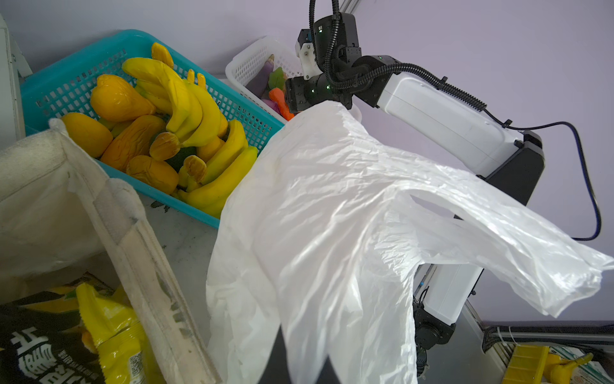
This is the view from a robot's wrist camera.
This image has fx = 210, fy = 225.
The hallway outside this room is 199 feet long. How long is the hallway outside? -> 199 feet
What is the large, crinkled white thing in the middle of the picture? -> A plastic bag
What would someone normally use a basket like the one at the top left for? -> Holding and carrying items
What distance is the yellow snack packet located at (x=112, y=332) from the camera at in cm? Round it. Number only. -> 19
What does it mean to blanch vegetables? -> Boil briefly, then cool in ice water
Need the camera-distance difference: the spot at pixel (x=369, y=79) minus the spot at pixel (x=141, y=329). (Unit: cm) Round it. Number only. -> 12
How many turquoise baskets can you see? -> There is one turquoise basket.
